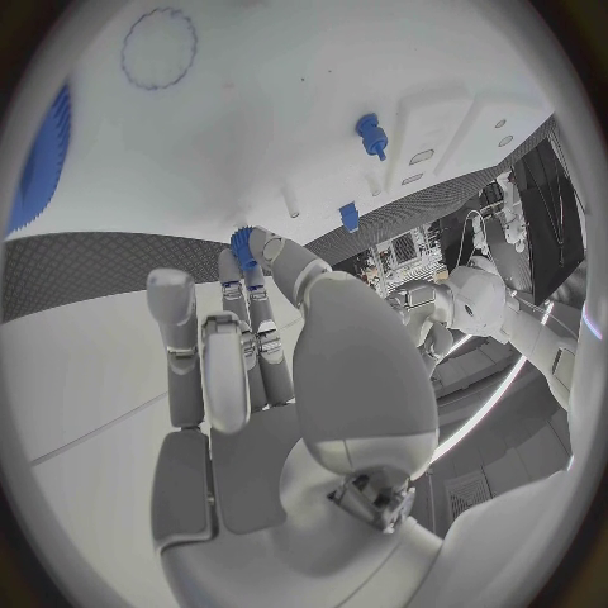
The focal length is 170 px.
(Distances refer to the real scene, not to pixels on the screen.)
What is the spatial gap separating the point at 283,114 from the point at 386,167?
4.32 inches

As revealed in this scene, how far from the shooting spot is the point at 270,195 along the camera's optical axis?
0.393 feet

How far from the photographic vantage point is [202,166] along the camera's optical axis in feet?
0.226

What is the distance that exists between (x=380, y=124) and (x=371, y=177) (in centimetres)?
6.5

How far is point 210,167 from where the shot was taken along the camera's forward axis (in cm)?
7.3

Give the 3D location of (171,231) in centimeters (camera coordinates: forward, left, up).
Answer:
(10.2, 9.3, 4.3)

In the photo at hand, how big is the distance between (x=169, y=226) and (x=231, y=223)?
0.168 feet

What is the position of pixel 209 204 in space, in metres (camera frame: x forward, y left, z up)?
(0.098, 0.059, 0.053)

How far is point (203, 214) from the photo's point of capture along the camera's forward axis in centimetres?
10.4

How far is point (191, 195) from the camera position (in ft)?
0.274

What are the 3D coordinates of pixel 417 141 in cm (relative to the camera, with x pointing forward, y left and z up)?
(8.9, -9.0, 9.9)

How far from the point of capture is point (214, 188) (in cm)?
8.8

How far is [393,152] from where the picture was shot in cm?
10.2

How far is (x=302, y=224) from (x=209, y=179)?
0.426ft

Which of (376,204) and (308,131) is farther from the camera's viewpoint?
(376,204)

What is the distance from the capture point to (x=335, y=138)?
0.085 metres

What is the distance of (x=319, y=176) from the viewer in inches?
4.66

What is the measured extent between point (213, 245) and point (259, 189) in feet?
0.259

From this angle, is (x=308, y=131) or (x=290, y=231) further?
(x=290, y=231)

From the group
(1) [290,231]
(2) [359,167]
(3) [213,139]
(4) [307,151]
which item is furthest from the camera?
(1) [290,231]

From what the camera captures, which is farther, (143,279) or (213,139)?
(143,279)

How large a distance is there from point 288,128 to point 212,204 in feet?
0.208

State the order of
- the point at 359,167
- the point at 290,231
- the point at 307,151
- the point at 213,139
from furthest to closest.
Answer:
the point at 290,231
the point at 359,167
the point at 307,151
the point at 213,139
